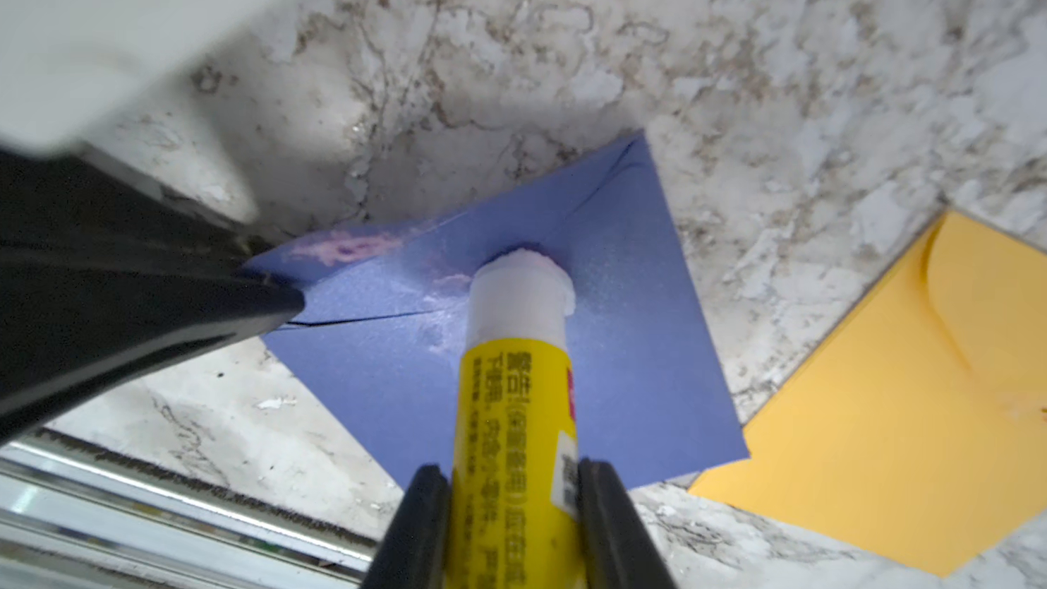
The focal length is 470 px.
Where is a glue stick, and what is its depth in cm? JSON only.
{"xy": [515, 582], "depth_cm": 6.2}
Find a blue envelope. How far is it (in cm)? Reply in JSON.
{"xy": [374, 344], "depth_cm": 12.9}
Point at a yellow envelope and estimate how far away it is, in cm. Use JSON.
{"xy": [990, 379], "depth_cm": 13.2}
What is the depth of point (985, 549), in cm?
17.5
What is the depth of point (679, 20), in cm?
9.3
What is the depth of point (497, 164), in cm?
10.8
